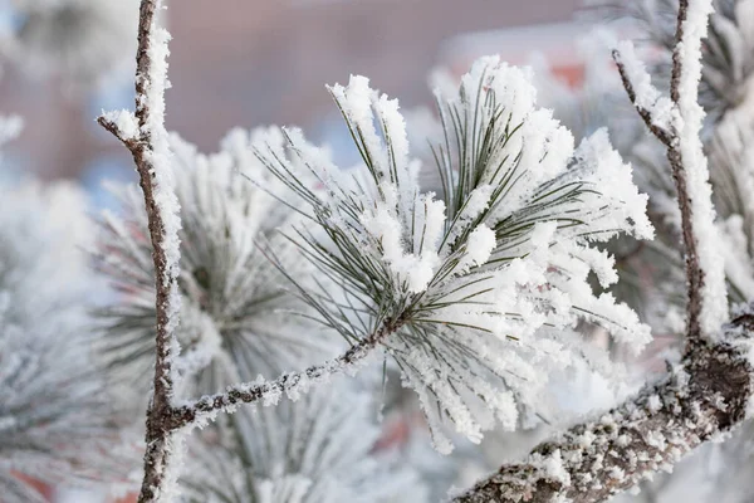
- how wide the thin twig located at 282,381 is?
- 6 mm.
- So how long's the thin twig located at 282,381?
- 90 mm.
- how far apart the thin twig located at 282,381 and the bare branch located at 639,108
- 166 mm.
